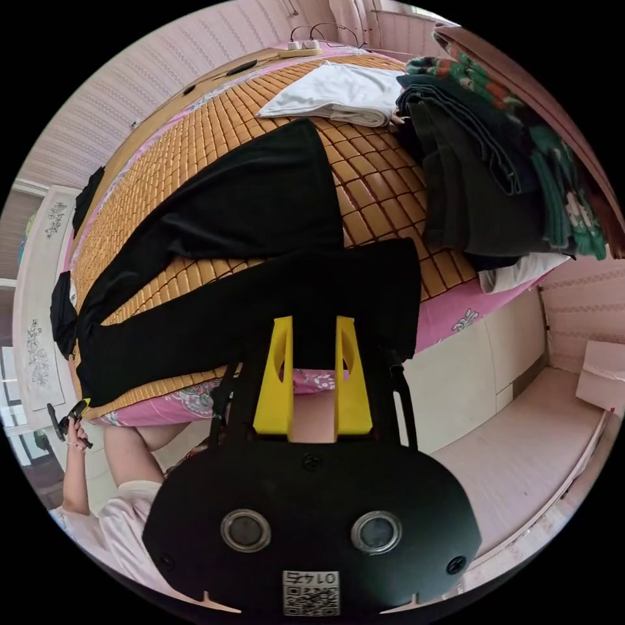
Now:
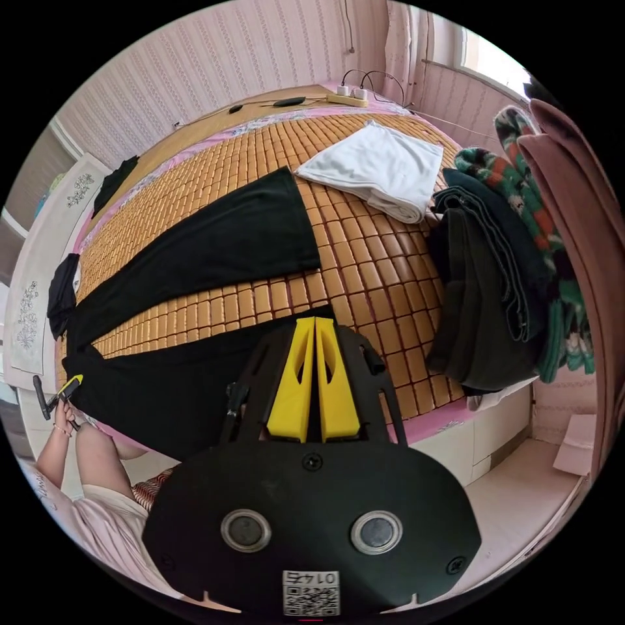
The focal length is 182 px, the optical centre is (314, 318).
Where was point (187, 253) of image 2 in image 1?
[168, 210]
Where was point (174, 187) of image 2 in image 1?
[145, 170]
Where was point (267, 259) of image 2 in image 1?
[242, 184]
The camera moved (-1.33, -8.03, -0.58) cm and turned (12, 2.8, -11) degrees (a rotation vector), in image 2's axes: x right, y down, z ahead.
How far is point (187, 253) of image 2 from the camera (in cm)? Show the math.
Same point in image 1: (168, 210)
Lens distortion: too large to triangulate
Depth ≈ 28.1 cm
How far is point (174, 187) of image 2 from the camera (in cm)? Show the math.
Same point in image 1: (145, 170)
Lens distortion: too large to triangulate
Depth ≈ 37.8 cm
